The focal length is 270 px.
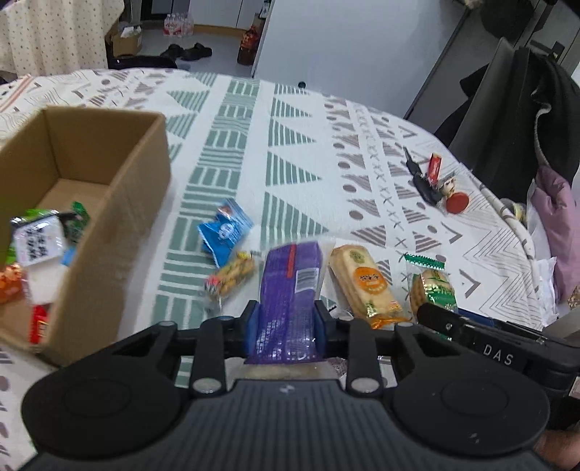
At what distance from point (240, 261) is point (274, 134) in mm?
228

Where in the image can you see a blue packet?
(225, 232)

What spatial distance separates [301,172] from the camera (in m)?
0.341

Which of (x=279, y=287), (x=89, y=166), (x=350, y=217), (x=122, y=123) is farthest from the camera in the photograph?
(x=350, y=217)

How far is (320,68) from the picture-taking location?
125.3cm

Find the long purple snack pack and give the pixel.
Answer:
(290, 290)

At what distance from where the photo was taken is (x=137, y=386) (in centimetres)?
5.2

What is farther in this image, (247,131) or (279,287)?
(247,131)

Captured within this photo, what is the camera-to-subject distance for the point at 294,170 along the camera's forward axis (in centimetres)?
33.9

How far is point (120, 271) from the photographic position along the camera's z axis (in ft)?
0.538

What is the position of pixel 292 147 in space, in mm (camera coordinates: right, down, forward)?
(10, -133, 368)

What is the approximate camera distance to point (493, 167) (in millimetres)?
492

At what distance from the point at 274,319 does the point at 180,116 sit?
363mm

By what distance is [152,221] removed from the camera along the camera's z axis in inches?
8.85

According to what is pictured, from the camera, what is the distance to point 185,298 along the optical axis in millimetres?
211

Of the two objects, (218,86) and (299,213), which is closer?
(299,213)

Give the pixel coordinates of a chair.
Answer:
(525, 120)

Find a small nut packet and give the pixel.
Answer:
(232,277)

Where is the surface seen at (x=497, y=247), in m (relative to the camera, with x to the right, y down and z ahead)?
(0.341, 0.010, 0.335)

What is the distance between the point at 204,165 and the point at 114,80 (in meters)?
0.341

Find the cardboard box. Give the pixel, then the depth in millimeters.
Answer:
(120,202), 148 millimeters

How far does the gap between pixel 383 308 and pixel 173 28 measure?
266.3cm

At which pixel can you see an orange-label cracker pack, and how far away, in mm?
(364, 283), 238 mm
